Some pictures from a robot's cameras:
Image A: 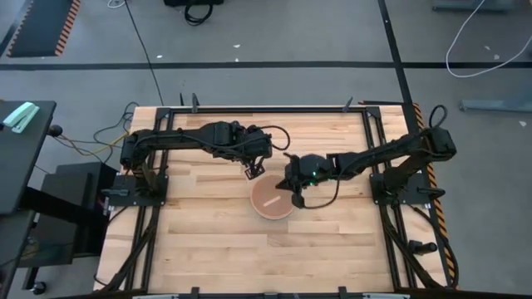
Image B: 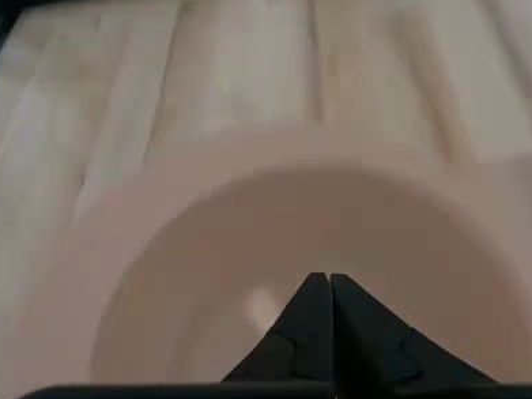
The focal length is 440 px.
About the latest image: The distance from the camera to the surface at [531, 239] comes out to 0.23 meters.
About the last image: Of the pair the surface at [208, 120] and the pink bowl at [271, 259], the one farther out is the surface at [208, 120].
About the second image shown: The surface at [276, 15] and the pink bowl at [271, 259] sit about 0.28 meters from each other.
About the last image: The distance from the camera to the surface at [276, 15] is 0.42 meters.
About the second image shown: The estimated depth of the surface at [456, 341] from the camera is 0.16 meters.
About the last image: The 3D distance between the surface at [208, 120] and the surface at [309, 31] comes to 0.13 meters.
